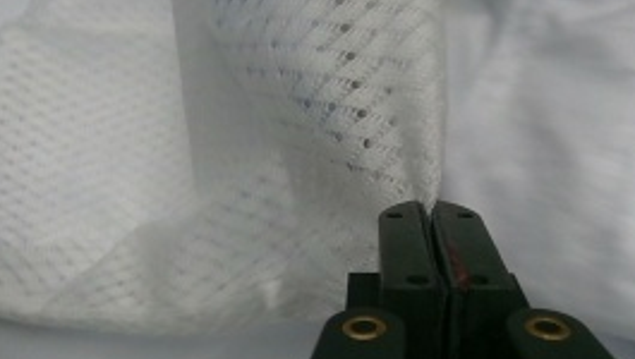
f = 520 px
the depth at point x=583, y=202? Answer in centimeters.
The depth is 15.8 cm.
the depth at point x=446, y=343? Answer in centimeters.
The depth is 7.6 cm.
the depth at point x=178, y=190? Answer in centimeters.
The depth is 22.5 cm.
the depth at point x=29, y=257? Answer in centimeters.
The depth is 22.5 cm.
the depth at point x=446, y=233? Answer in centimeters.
The depth is 9.1 cm.
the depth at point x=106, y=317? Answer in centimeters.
The depth is 20.5 cm.
